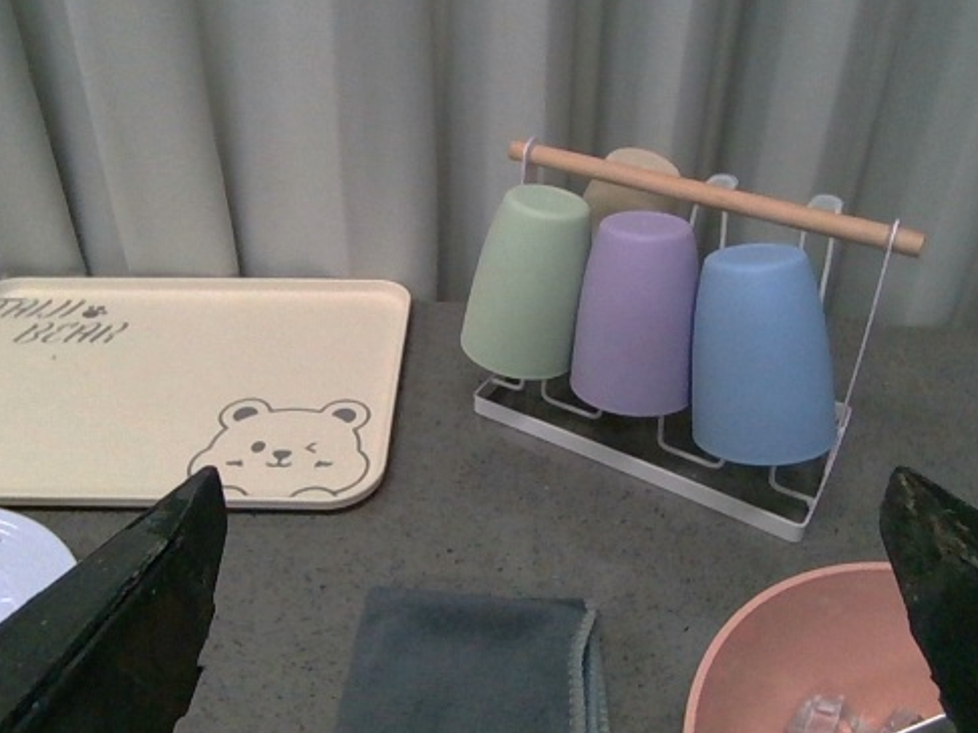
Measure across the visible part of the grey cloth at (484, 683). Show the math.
Actual size ≈ 12.2 cm
Edges: (345, 683), (604, 683)
Size in pixels = 604 - 345 = 259 px
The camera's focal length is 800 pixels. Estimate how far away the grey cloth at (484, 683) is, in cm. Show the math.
Distance = focal length · actual size / size in pixels = 800 · 12.2 / 259 = 37.7 cm
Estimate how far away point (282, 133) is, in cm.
64.4
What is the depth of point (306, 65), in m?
0.61
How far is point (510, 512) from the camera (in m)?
0.48
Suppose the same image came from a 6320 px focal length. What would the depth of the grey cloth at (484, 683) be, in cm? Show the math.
Distance = focal length · actual size / size in pixels = 6320 · 12.2 / 259 = 297.7 cm
